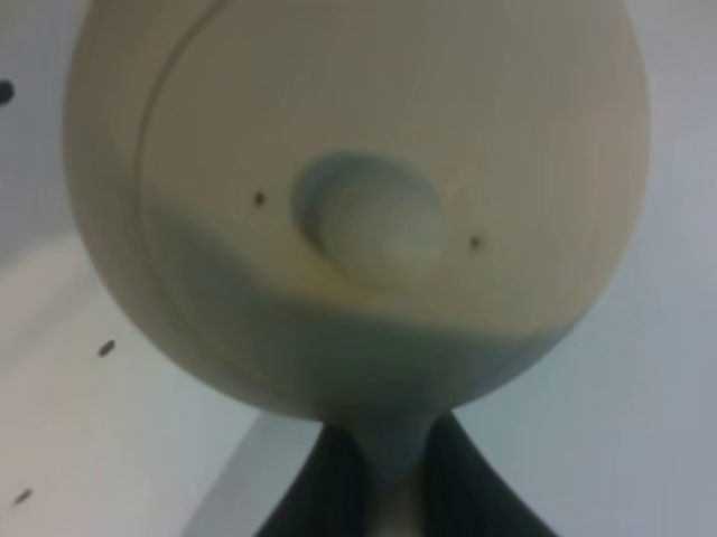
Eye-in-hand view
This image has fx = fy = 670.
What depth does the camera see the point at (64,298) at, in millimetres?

~207 mm.

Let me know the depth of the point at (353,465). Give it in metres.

~0.098 m.

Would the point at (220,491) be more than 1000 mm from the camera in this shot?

No.

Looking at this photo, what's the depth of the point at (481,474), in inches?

~3.7 in.

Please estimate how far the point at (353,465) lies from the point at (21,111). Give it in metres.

~0.113 m.

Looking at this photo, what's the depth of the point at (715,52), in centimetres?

~37.2 cm.

